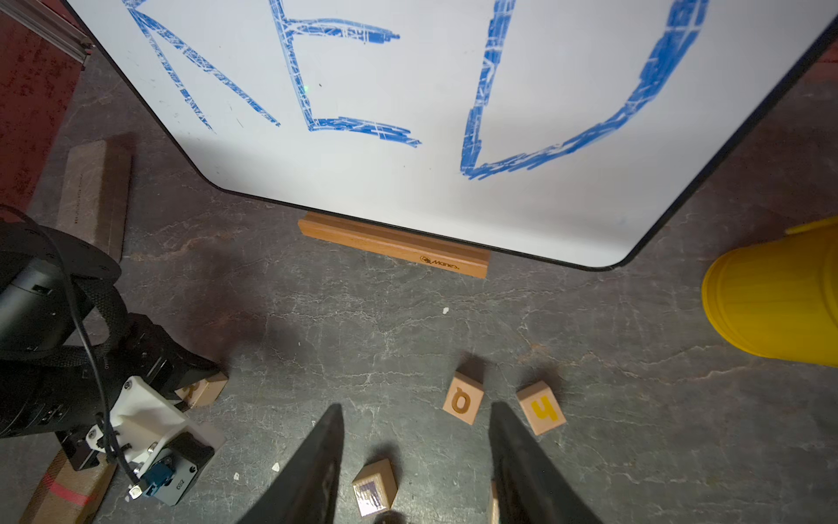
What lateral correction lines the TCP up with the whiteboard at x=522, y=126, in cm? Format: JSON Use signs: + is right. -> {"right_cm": 6.2}
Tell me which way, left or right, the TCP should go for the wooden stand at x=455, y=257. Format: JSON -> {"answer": "right"}
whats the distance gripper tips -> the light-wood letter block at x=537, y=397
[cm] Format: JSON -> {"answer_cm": 20.7}
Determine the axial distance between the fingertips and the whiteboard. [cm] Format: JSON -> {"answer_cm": 12.5}
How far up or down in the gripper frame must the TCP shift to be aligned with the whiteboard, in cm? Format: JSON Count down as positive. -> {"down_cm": -7.4}
